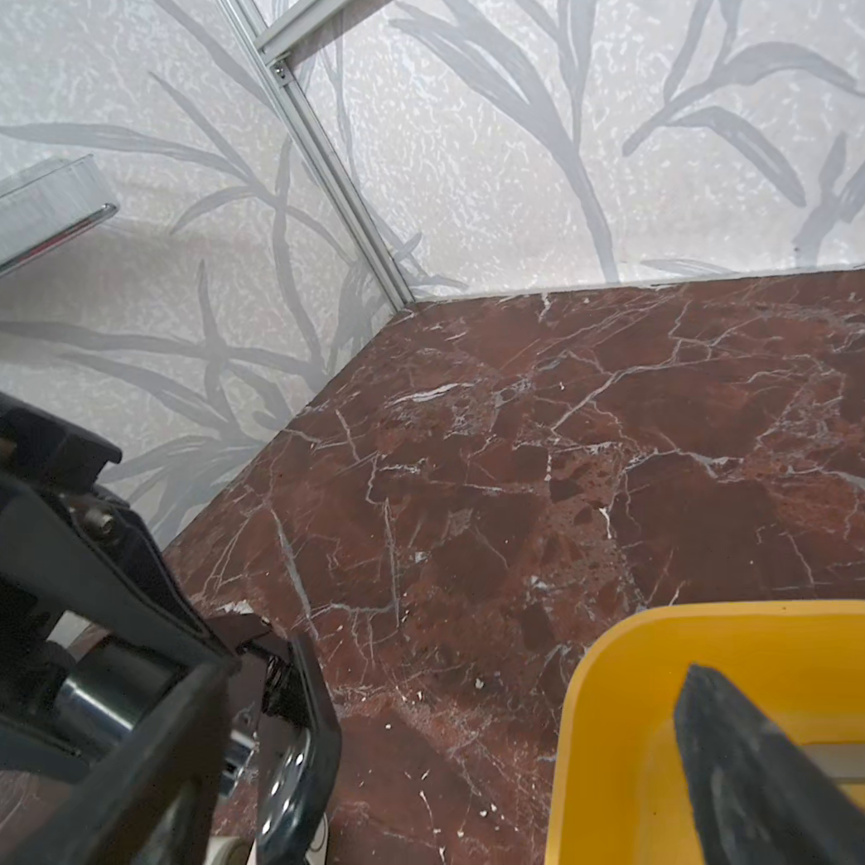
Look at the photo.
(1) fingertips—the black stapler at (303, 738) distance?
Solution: 9.3 cm.
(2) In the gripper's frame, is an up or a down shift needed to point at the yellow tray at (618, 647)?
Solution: Down.
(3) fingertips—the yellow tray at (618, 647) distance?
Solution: 19.6 cm.
